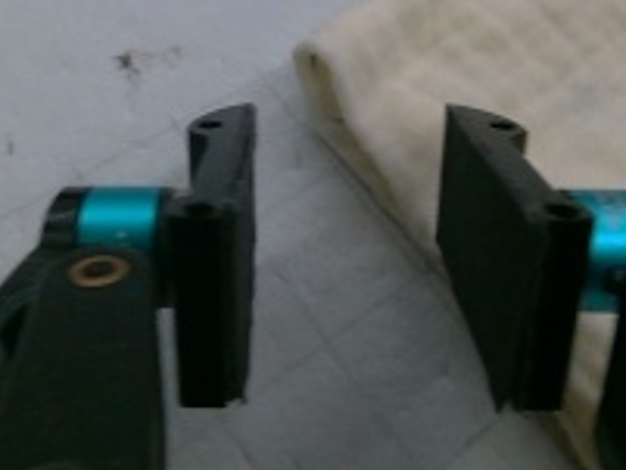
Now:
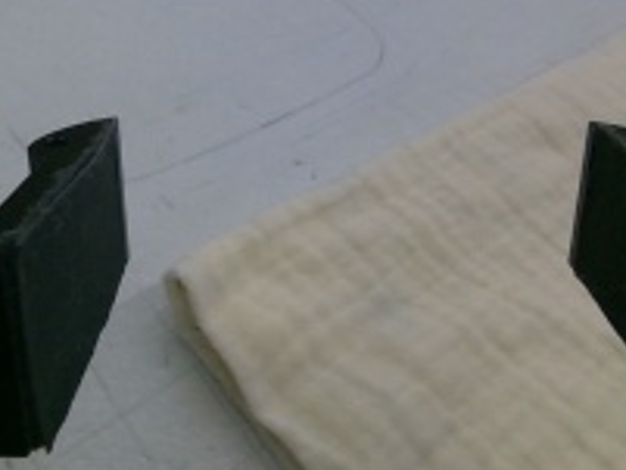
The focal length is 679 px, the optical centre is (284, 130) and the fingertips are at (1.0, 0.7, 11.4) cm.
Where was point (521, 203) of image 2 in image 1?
out of view
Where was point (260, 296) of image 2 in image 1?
[423, 82]
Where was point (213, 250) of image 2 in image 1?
[360, 18]
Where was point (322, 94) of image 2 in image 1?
out of view
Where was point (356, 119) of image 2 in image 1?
out of view
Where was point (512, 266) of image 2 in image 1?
out of view
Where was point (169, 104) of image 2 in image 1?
out of view
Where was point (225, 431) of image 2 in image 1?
[380, 248]
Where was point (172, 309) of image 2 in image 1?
[305, 96]
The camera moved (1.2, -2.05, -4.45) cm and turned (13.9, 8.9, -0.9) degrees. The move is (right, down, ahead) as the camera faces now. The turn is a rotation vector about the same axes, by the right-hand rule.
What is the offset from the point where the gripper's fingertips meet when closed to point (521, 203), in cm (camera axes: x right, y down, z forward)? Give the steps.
Match in image 1: out of view, so can't triangulate
Estimated depth: about 21.9 cm
Right of the camera = (x - centre x) * depth / focal length = (521 - 284) * 21.9 / 679 = 7.6 cm
Down from the camera = (y - centre y) * depth / focal length = (203 - 130) * 21.9 / 679 = 2.4 cm
From the fingertips = (right, down, depth) - fingertips = (7.6, 2.4, 21.9) - (1.0, 0.7, 11.4) = (6.6, 1.7, 10.5) cm
Between the fingers? no
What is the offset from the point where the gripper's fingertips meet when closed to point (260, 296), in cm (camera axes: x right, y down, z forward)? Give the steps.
Match in image 1: (423, 82)
Lens distortion: small
Corrected for the turn = (423, 82) rotated by (-13.9, -8.9, 0.9) degrees = (316, 249)
Disparity in x = 316 - 260 = 56 px
Pixels from centre = 316 - 284 = 32 px
Depth = (focal length * move right - pixels from centre * move ahead) / disparity = (679 * 1.2 - 32 * (-4.45)) / 56 = (814.8 - (-142.4)) / 56 = 957.2 / 56 = 17.1 cm
Right of the camera = (x - centre x) * depth / focal length = (260 - 284) * 17.1 / 679 = -0.6 cm
Down from the camera = (y - centre y) * depth / focal length = (296 - 130) * 17.1 / 679 = 4.2 cm
From the fingertips = (right, down, depth) - fingertips = (-0.6, 4.2, 17.1) - (1.0, 0.7, 11.4) = (-1.6, 3.5, 5.7) cm
Between the fingers? no
